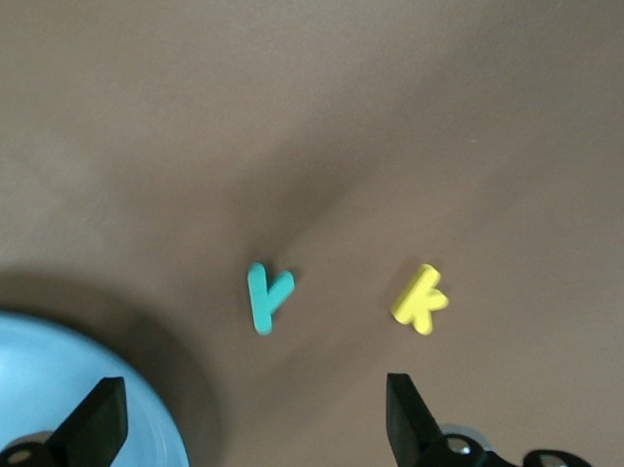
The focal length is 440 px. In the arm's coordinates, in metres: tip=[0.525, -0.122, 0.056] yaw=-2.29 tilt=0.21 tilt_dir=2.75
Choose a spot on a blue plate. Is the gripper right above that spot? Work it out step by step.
Blue plate: pixel (0, 396)
Where the gripper would land: (257, 309)
Error right in the image ≈ -0.133 m
Error up in the image ≈ -0.042 m
Image right, in the arm's axes = (cos(yaw), sin(yaw)) = (cos(-2.29), sin(-2.29)) = (-0.659, -0.752)
Image up, in the arm's axes = (-sin(yaw), cos(yaw)) = (0.752, -0.659)
Move = error right · image right + error up · image up = -0.133 · (-0.659, -0.752) + (-0.042) · (0.752, -0.659) = (0.056, 0.128) m
Goal = tip + move = (0.525, -0.122) + (0.056, 0.128) = (0.581, 0.006) m
Length of the move = √(0.056² + 0.128²) = 0.140 m
Lined up (within 0.02 m)? 0.140 ≥ 0.02, so no
